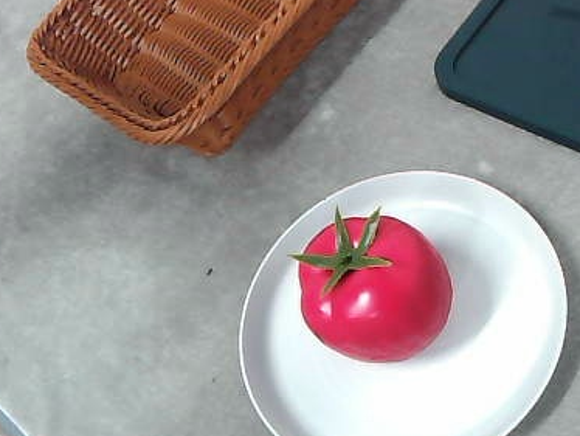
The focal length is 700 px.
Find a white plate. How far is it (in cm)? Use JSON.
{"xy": [473, 388], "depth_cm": 37.0}
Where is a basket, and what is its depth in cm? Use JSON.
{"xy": [200, 33], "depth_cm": 55.4}
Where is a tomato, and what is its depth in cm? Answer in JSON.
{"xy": [374, 289], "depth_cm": 34.2}
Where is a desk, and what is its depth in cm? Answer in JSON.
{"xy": [56, 247], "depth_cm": 51.3}
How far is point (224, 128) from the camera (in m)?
0.483
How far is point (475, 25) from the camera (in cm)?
47.0
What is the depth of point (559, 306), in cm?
36.3
